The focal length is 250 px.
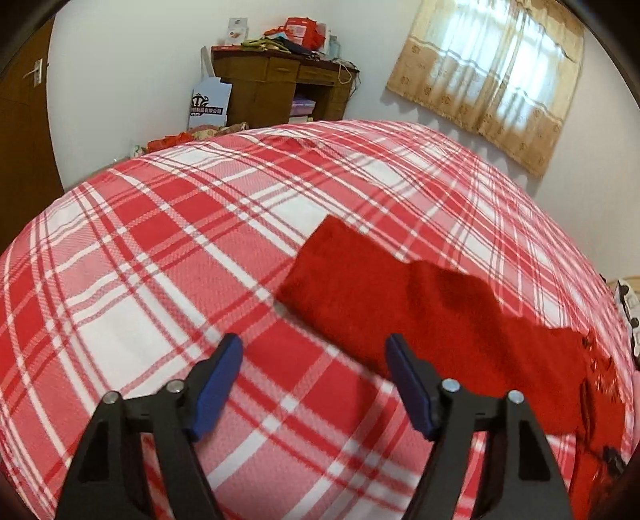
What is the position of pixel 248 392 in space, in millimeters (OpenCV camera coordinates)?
(-31, 57, 103)

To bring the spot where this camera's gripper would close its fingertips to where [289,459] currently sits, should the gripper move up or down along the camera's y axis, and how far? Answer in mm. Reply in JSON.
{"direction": "down", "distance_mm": 50}

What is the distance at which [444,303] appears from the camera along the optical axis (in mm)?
162

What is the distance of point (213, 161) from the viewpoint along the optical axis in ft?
0.75

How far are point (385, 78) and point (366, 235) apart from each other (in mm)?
2257

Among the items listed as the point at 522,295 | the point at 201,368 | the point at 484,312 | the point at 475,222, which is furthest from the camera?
the point at 475,222

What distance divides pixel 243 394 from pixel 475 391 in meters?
0.14

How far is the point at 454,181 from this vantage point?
404mm

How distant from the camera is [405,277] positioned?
0.17 metres

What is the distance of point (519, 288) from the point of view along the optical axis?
0.775ft

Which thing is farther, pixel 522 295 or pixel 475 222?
pixel 475 222

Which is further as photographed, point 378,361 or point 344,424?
point 378,361

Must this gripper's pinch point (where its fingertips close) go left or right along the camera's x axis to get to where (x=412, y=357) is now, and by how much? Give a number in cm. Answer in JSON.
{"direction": "right", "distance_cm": 4.2}

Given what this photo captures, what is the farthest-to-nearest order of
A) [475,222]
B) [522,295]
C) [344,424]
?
1. [475,222]
2. [522,295]
3. [344,424]

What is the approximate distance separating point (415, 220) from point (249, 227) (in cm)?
18.0

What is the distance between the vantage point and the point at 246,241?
6.48 inches

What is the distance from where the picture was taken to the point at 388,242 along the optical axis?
0.21 meters

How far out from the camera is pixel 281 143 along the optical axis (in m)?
0.29

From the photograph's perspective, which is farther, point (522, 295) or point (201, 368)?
point (522, 295)

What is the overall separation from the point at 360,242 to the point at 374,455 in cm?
14.6

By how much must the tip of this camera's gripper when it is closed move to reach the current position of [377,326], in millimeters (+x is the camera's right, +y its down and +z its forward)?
(39, -2, 11)

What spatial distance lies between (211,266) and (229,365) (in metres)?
0.07

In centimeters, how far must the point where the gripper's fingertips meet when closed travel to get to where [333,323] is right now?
1.4

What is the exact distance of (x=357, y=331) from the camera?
0.14 metres

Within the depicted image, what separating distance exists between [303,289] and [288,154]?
0.671 feet

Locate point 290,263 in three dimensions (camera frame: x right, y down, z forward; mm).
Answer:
(-15, -6, 163)

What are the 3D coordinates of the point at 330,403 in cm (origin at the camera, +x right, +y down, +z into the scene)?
(0.9, 6.6, 11.0)
